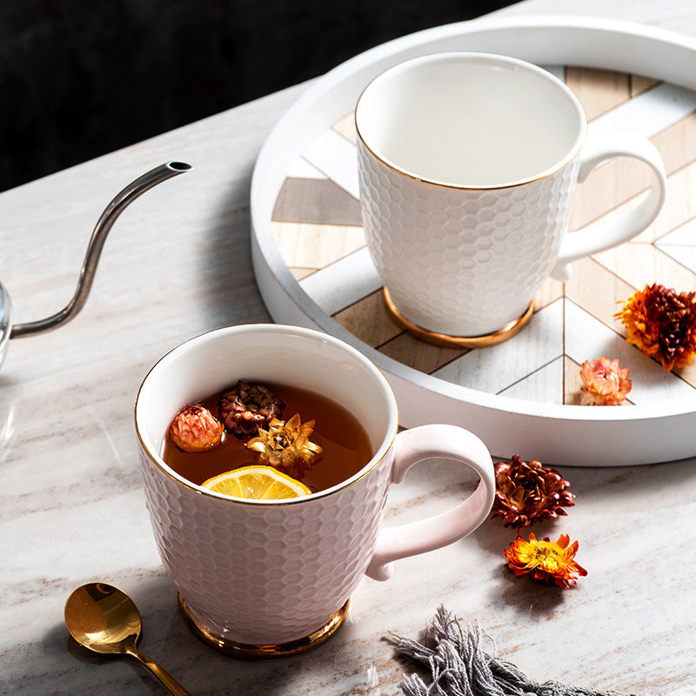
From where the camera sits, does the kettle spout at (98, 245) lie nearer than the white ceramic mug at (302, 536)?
no

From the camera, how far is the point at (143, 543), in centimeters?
56.9 cm

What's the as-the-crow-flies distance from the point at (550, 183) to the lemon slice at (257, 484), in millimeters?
178 mm

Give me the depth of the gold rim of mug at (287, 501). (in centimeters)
46.1 cm

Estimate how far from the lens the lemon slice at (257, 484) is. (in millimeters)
498 mm

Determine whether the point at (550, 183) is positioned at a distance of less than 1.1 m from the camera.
yes

